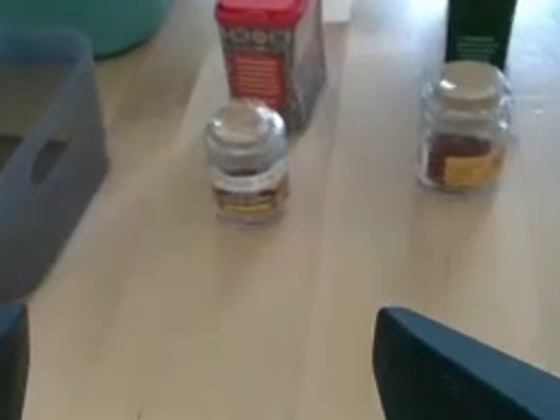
farther target (point (230, 36), point (154, 95)) = point (154, 95)
range point (230, 36) to point (357, 97) = 9.7 cm
point (79, 47) depth (from camera) = 37.2 cm
